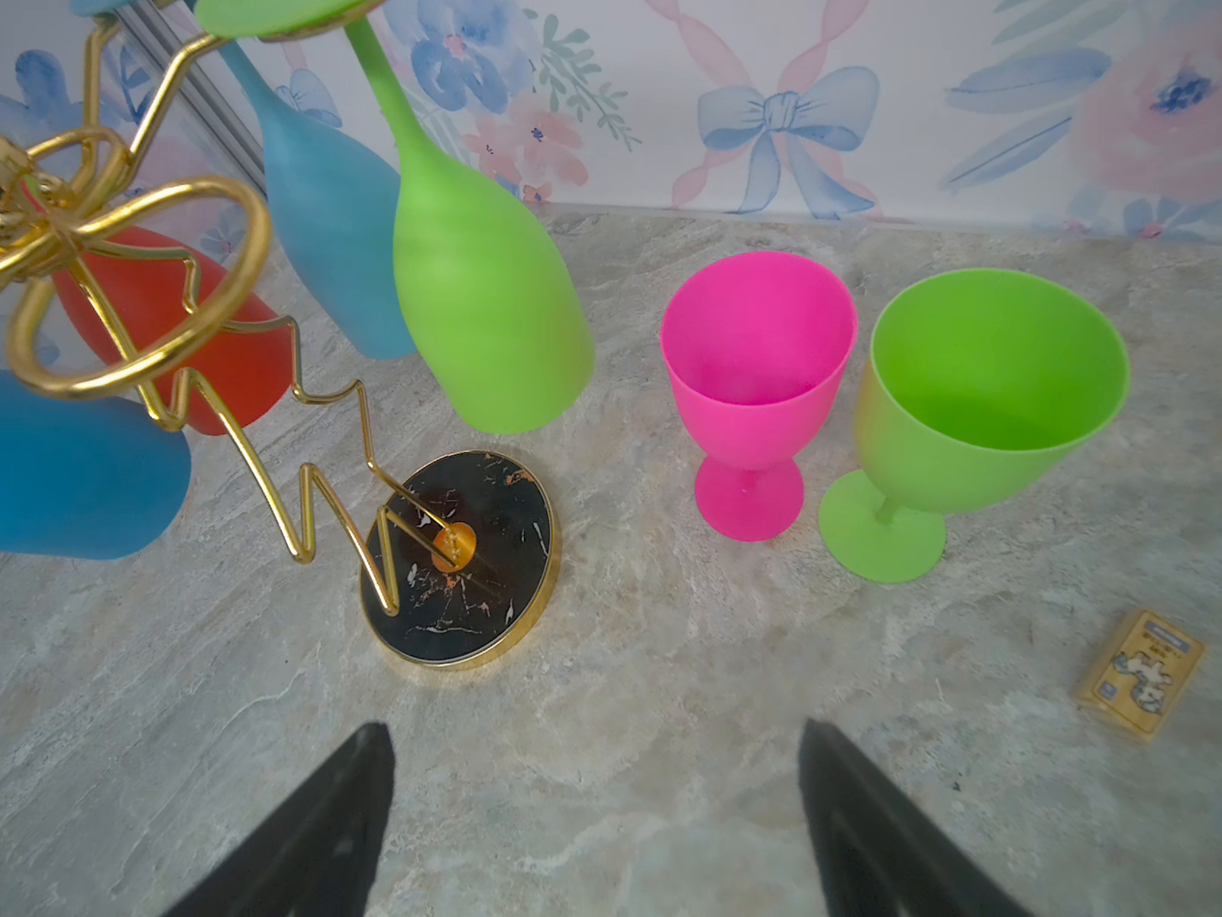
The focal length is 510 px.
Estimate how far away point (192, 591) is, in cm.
44.2
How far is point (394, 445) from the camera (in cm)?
46.4
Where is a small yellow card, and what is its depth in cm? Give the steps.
Pixel: (1130, 689)
Edge pixels: (1112, 722), (1170, 623)
Size in the image = √((1170 - 1112)² + (722 - 623)²) = 115 px
Physical size ≈ 6.0 cm
Distance = focal length · physical size / size in the image = 510 · 6.0 / 115 = 26.6 cm
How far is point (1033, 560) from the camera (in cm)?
30.9
